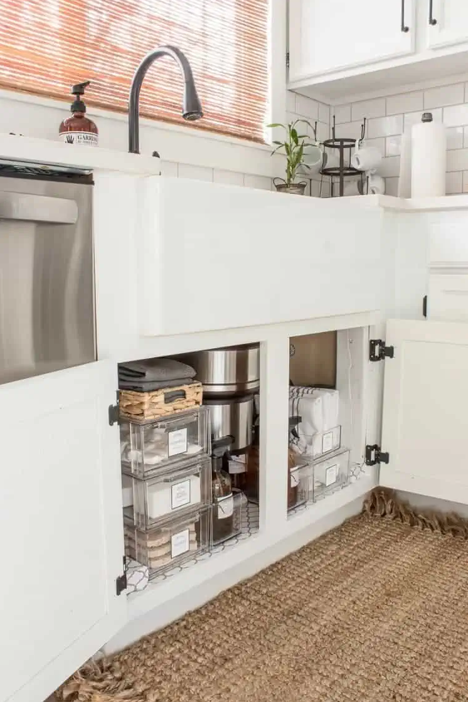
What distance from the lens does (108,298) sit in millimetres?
1433

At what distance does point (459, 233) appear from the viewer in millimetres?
2328

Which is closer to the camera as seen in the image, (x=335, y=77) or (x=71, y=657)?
(x=71, y=657)

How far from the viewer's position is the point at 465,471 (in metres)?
2.23

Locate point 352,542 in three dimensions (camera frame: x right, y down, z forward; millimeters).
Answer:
(393, 638, 2231)

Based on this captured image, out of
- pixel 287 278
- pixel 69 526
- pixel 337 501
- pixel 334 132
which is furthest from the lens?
pixel 334 132

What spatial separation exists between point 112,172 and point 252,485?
1097mm

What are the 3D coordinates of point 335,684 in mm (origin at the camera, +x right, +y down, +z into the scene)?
(225, 736, 1481)

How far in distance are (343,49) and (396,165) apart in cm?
53

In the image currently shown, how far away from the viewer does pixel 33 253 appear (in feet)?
4.13

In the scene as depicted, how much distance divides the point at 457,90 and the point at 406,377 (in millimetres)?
1173

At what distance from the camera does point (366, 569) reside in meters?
2.04

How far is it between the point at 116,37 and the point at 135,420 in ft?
4.16

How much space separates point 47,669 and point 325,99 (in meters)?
2.48

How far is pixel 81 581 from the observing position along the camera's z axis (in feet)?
4.37

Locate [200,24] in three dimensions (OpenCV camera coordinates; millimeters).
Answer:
(-120, -1169, 2399)

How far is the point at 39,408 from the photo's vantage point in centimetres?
119

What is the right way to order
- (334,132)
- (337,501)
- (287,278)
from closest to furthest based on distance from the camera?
1. (287,278)
2. (337,501)
3. (334,132)

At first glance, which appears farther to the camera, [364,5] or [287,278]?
[364,5]

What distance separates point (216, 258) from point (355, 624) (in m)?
1.00

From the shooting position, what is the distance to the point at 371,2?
245 centimetres

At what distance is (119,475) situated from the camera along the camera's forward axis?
4.79ft

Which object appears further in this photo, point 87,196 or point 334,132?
point 334,132
